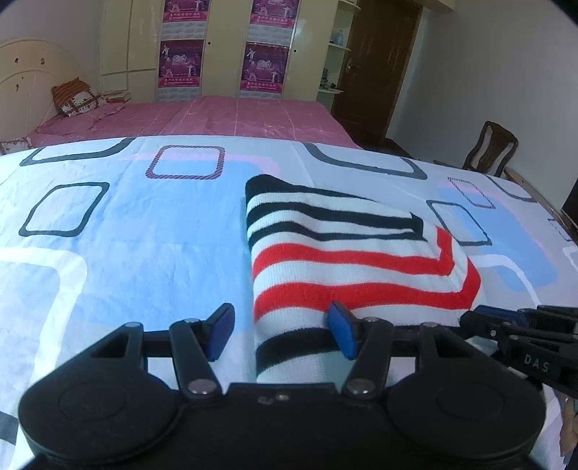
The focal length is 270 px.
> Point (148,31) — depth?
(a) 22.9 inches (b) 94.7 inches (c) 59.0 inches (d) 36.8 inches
(c)
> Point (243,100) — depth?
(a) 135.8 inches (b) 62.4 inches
(b)
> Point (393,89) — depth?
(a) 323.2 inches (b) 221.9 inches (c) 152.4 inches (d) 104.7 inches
(d)
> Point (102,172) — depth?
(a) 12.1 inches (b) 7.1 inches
(a)
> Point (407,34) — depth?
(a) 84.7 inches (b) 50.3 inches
(a)
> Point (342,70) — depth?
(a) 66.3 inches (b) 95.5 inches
(b)
